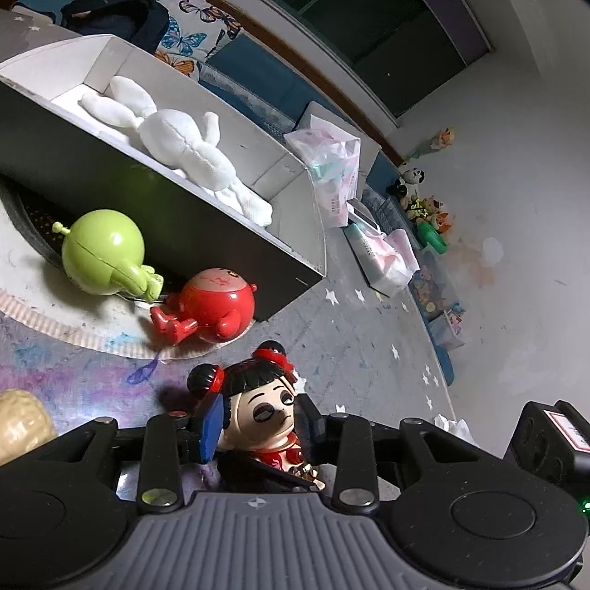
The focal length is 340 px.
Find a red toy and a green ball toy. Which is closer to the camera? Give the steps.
Red toy: at (216, 304), depth ≈ 19.9 cm
Green ball toy: at (103, 248), depth ≈ 15.9 cm
Depths: 15.9 < 19.9
Closer to the camera: green ball toy
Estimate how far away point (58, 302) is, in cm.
17.1
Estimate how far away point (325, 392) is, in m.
0.298
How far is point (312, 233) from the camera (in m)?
0.286
